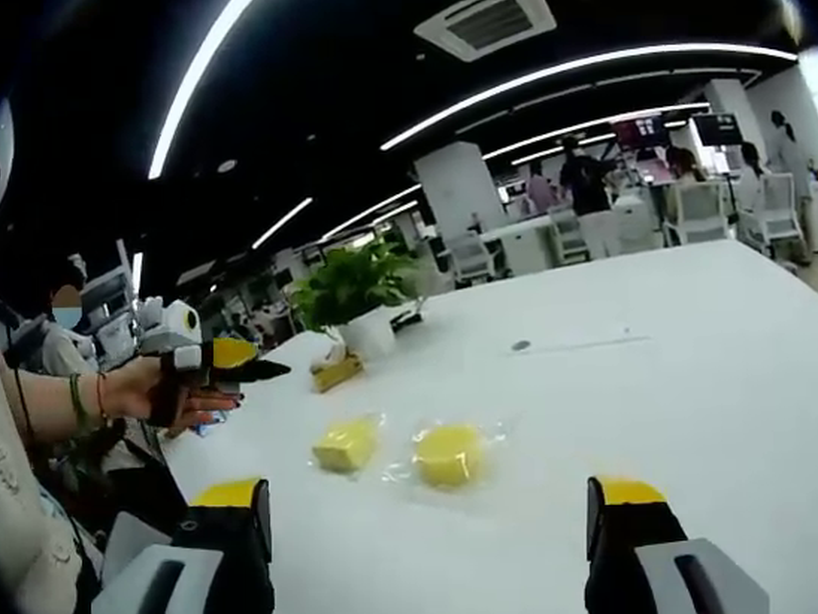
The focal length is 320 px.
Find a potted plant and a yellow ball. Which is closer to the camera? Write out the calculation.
Potted plant: pixel (344, 296), depth ≈ 75.0 cm
Yellow ball: pixel (450, 450), depth ≈ 34.4 cm
Compare the depths: 34.4 < 75.0
Answer: yellow ball
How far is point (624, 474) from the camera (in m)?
0.25
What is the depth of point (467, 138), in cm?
497.4
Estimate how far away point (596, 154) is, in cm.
440.0
